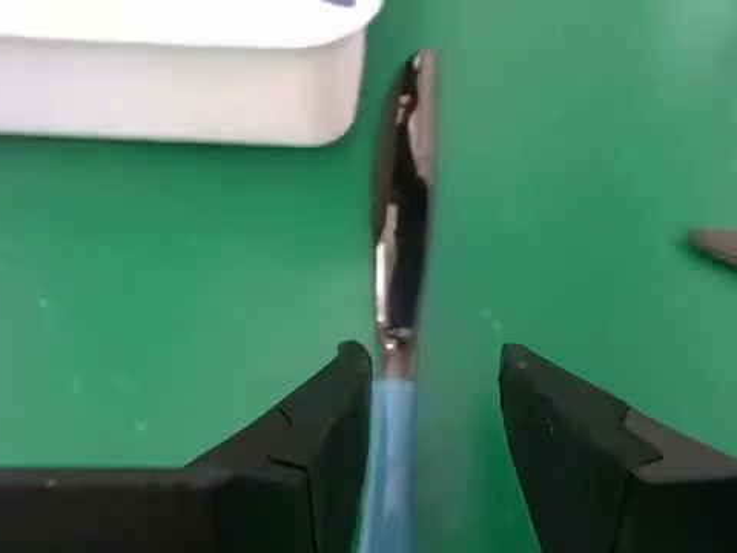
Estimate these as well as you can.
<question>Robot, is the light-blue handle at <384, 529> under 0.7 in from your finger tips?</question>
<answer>No</answer>
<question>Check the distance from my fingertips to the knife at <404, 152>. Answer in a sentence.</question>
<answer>The gap is 2.8 in.</answer>
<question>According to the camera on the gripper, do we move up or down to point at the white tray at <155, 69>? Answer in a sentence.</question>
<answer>The gripper should go up.</answer>
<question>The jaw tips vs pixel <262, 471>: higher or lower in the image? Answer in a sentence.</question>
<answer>In the image, the jaw tips appear higher than pixel <262, 471>.</answer>
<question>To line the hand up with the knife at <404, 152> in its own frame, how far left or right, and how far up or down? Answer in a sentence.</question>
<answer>Move 0.3 in left and 1.6 in up.</answer>
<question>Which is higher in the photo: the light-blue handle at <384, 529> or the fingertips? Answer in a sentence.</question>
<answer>In the photo, the fingertips appear higher than the light-blue handle at <384, 529>.</answer>
